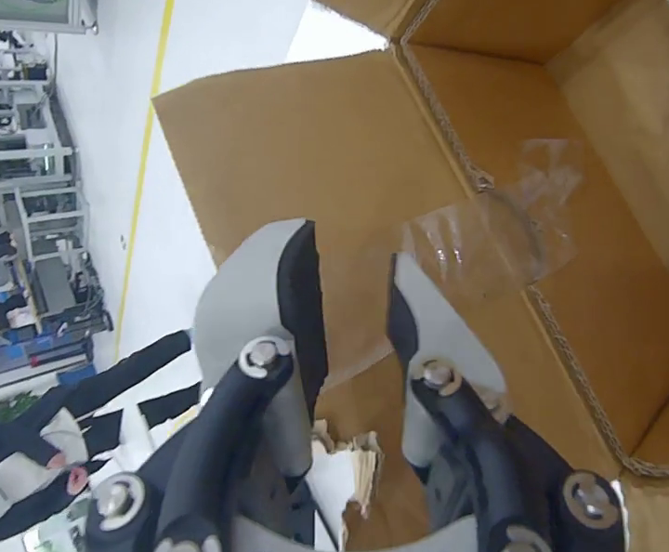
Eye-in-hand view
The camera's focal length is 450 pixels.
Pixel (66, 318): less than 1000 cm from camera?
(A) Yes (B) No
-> A
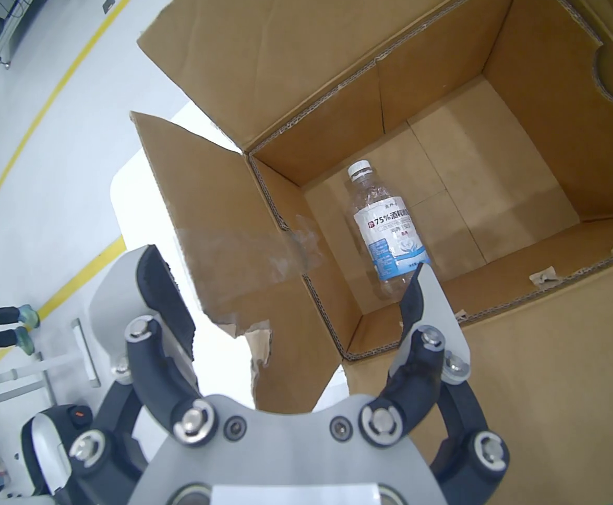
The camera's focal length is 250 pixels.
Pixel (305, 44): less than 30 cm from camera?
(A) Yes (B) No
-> A
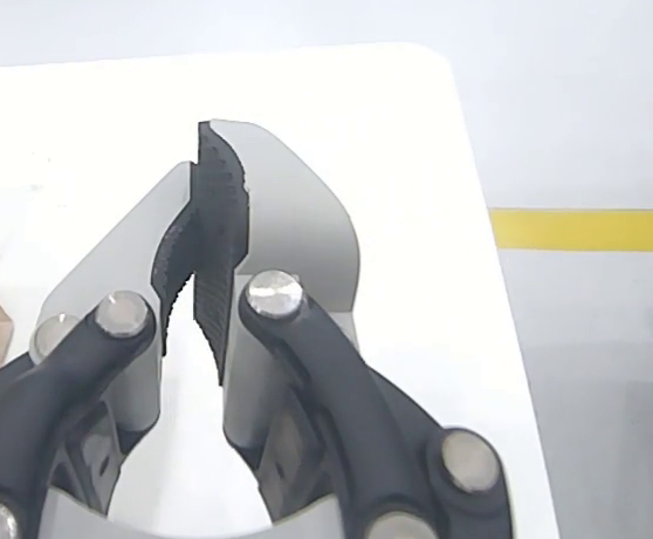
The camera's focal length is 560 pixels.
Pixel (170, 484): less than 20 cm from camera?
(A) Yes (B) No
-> B
